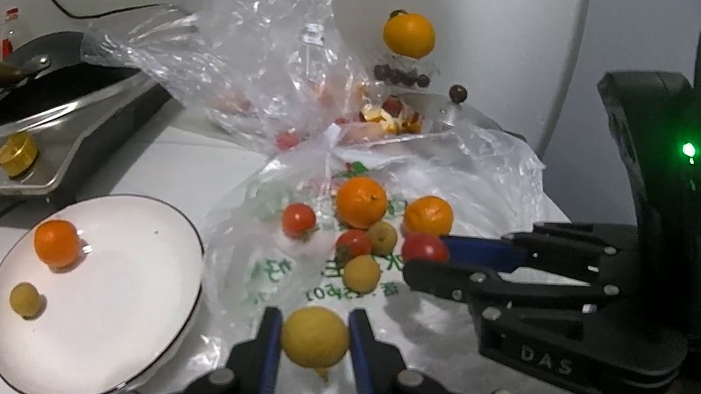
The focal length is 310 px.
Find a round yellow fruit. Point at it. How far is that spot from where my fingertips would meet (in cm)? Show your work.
Where the fingertips would meet: at (312, 321), depth ≈ 13.1 cm
Round yellow fruit: at (313, 335), depth ≈ 10.6 cm
Forward = object depth − fingertip depth = 10.6 − 13.1 = -2.5 cm
Right of the fingertips ≈ 0.1 cm
Down from the fingertips ≈ -0.1 cm
Distance = √(forward² + right² + down²) = √((-2.5)² + 0.1² + (-0.1)²) = 2.5 cm
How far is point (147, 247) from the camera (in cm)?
21.9
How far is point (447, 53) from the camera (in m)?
0.578
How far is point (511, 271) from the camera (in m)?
0.149
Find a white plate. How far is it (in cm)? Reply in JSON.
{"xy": [116, 312], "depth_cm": 17.4}
